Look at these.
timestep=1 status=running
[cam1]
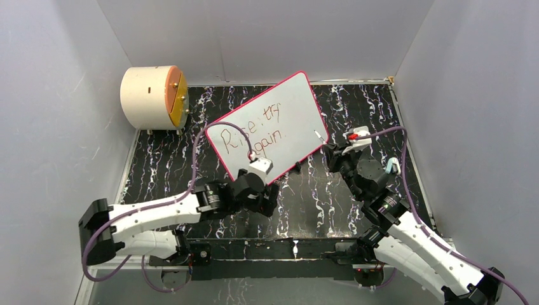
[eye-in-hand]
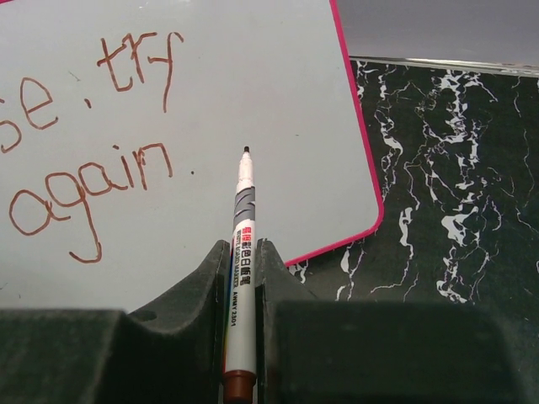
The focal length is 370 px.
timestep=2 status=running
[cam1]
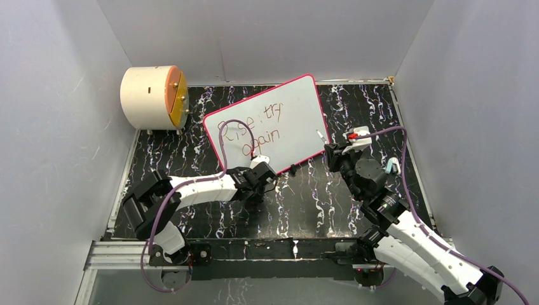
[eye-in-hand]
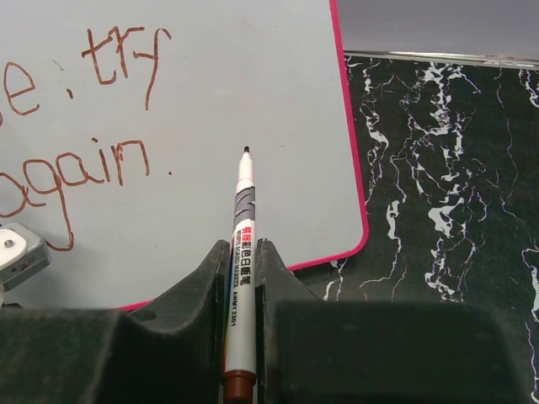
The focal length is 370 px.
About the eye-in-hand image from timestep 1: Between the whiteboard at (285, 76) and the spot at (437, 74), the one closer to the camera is the whiteboard at (285, 76).
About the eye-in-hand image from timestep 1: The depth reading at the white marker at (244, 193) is 172 millimetres.
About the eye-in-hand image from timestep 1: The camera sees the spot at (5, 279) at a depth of 316 millimetres.
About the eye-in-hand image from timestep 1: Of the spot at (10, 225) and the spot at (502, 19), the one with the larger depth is the spot at (502, 19).
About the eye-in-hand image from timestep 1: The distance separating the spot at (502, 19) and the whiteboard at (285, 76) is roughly 409 millimetres.
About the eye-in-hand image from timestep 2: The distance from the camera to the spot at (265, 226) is 350 millimetres.
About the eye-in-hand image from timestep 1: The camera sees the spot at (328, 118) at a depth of 334 millimetres.
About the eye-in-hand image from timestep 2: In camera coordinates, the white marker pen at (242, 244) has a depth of 142 millimetres.
